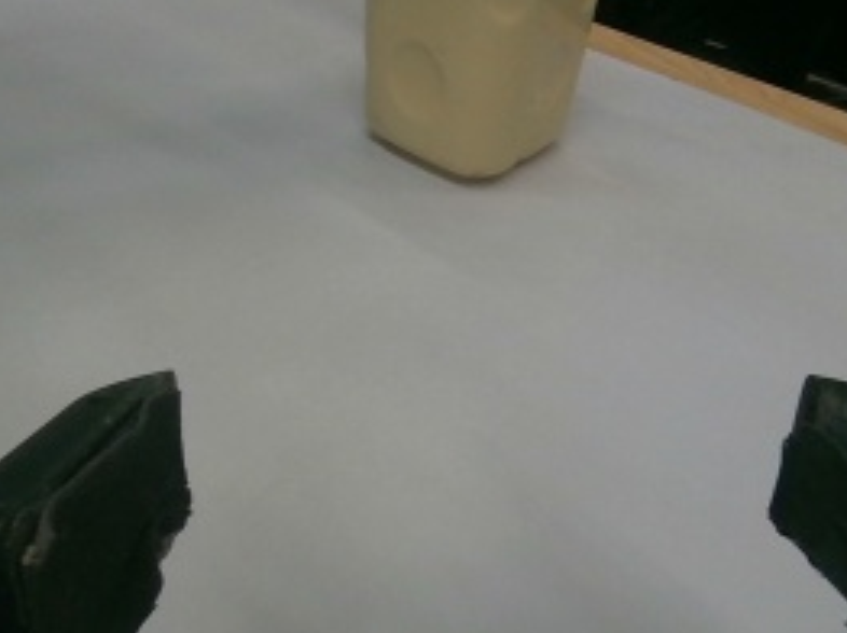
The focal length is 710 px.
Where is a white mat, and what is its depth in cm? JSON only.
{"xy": [454, 405], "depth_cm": 23.0}
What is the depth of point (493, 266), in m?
0.283
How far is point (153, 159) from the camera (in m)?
0.322
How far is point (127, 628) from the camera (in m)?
0.075
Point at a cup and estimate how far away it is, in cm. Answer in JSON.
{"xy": [476, 72], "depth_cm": 28.1}
